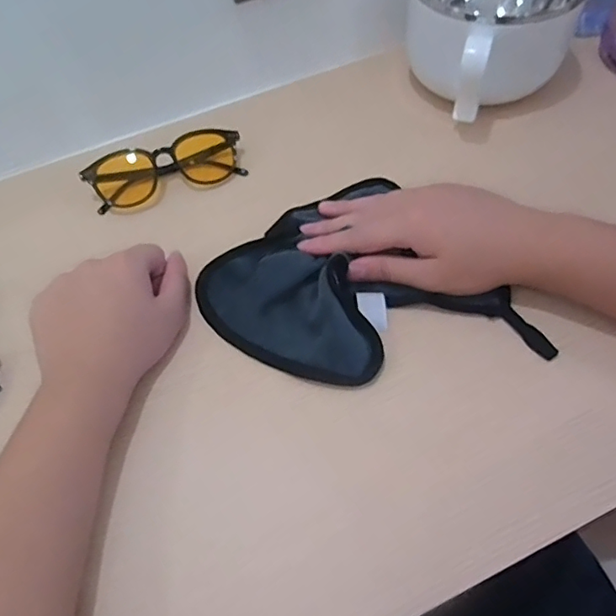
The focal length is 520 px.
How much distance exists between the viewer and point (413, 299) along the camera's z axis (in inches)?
15.37

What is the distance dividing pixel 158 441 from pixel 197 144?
0.903ft

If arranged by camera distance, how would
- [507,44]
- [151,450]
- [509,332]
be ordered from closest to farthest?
[151,450], [509,332], [507,44]

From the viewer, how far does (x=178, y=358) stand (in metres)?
0.380

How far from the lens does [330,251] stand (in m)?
0.398

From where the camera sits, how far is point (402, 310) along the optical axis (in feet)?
1.273

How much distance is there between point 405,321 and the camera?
385mm

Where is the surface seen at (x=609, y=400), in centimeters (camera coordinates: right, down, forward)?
(20.3, 6.2, 34.6)

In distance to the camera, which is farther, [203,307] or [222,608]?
[203,307]

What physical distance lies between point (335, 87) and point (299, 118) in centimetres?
5.3

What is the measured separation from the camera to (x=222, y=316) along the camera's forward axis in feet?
1.288

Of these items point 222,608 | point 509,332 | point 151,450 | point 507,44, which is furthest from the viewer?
point 507,44

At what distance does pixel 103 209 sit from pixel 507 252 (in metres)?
0.347

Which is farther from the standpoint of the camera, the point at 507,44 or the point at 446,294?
the point at 507,44

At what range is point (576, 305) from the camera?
14.58 inches

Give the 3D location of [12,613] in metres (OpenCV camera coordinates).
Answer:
(-0.146, 0.150, 0.246)

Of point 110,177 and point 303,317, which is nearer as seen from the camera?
point 303,317

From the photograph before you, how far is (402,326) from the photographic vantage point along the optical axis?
383 mm

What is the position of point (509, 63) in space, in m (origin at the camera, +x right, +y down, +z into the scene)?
(0.175, -0.211, 0.461)

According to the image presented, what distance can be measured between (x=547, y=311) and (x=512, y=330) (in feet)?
0.097

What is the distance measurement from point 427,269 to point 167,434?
0.217 metres

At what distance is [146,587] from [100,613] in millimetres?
27

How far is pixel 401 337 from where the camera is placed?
0.379 m
